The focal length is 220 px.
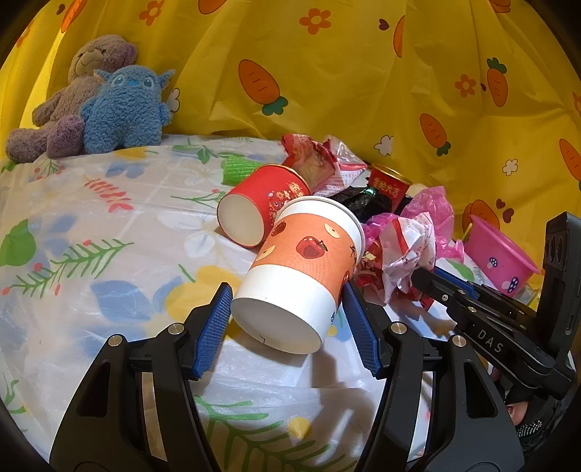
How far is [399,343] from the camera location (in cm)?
6.4

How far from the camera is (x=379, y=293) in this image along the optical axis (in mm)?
177

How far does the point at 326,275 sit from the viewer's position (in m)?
0.108

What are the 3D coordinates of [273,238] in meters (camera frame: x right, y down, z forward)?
(-0.008, 0.004, 0.126)

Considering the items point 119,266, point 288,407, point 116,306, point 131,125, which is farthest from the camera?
point 131,125

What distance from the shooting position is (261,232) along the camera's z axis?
187 millimetres

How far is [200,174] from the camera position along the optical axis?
0.313 metres

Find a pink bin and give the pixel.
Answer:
[498,254]

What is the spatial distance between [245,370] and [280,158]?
1.431ft

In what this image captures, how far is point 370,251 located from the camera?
0.177 meters

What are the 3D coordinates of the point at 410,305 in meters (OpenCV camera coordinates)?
(0.127, 0.076, 0.194)

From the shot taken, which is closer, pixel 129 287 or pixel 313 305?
pixel 313 305

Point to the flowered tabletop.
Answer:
(91, 203)

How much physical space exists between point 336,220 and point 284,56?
0.504 m

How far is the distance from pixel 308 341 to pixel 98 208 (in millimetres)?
242

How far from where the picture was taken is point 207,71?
335 millimetres

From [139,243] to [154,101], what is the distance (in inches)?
13.19

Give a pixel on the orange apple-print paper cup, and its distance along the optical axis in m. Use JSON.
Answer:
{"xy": [305, 269], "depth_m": 0.105}

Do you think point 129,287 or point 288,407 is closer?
point 288,407

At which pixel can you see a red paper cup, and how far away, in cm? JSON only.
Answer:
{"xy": [261, 214], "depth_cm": 17.8}

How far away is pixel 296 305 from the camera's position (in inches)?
3.67
